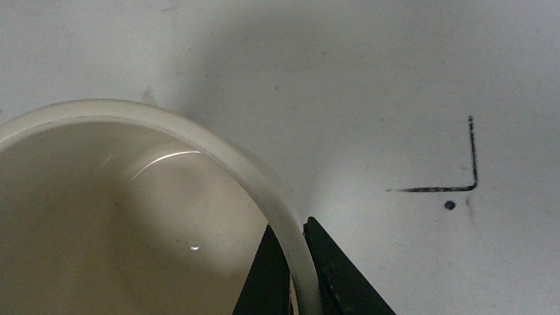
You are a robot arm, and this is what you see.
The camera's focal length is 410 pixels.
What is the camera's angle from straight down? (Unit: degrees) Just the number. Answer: 6
